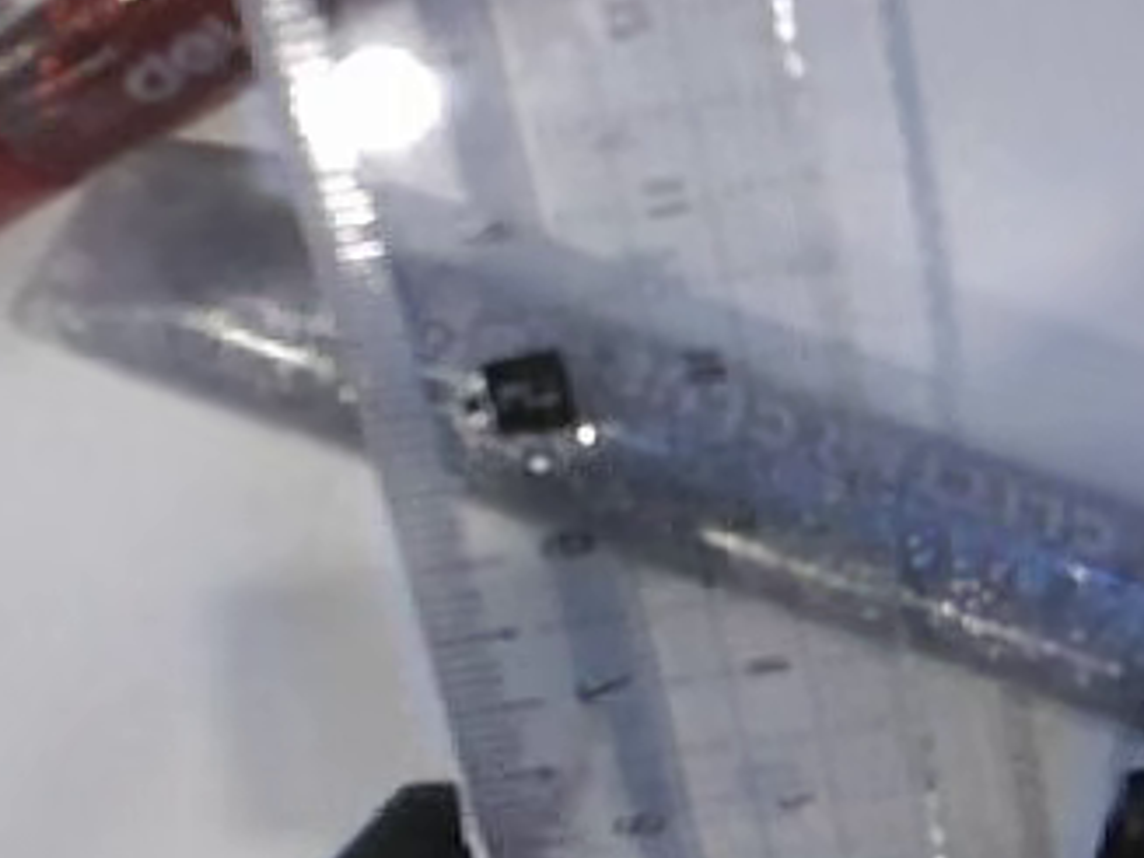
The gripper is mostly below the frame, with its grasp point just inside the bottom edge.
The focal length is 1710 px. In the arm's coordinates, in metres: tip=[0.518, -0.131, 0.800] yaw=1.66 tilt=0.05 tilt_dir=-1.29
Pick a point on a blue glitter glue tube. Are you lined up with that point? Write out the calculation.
Blue glitter glue tube: at (1065, 555)
Spot straight below the gripper: (774, 827)
Gap right in the picture ~ 0.018 m
Gap up in the picture ~ 0.024 m
Picture right, in the arm's axes = (cos(yaw), sin(yaw)) = (cos(1.66), sin(1.66)) = (-0.089, 0.996)
Picture up, in the arm's axes = (-sin(yaw), cos(yaw)) = (-0.996, -0.089)
Move = gap right * picture right + gap up * picture up = 0.018 * (-0.089, 0.996) + 0.024 * (-0.996, -0.089) = (-0.026, 0.016) m
Goal = tip + move = (0.518, -0.131) + (-0.026, 0.016) = (0.492, -0.115) m
Length of the move = sqrt((-0.026)**2 + 0.016**2) = 0.031 m
Lined up (within 0.02 m)? 0.031 >= 0.02, so no
